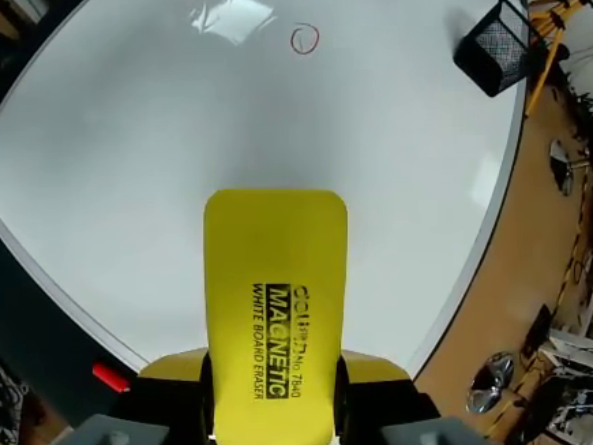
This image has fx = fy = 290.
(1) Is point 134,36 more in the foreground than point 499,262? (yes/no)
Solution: yes
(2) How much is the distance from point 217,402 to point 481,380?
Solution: I get 33.2 cm.
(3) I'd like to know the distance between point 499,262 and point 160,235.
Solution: ~35.5 cm
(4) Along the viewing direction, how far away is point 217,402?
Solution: Point 217,402 sits about 8.5 cm away.
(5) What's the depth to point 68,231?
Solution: I'd say 20.8 cm.
